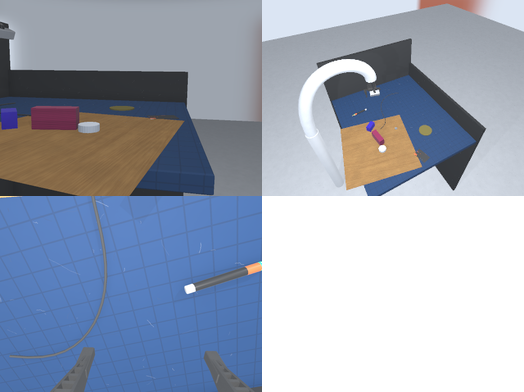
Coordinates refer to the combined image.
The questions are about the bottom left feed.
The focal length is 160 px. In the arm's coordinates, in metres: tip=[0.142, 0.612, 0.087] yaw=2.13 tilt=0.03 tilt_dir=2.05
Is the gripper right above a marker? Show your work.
Marker: pixel (224, 278)
Where the gripper would land: (140, 290)
Gap right in the image ≈ 0.112 m
Gap up in the image ≈ 0.023 m
Image right, in the arm's axes = (cos(yaw), sin(yaw)) = (cos(2.13), sin(2.13)) = (-0.531, 0.848)
Image up, in the arm's axes = (-sin(yaw), cos(yaw)) = (-0.848, -0.531)
Move = gap right × image right + gap up × image up = 0.112 × (-0.531, 0.848) + 0.023 × (-0.848, -0.531) = (-0.079, 0.083) m
New position = tip + move = (0.142, 0.612) + (-0.079, 0.083) = (0.063, 0.695) m
Length of the move = √((-0.079)² + 0.083²) = 0.115 m
Lined up (within 0.02 m)? 0.115 ≥ 0.02, so no
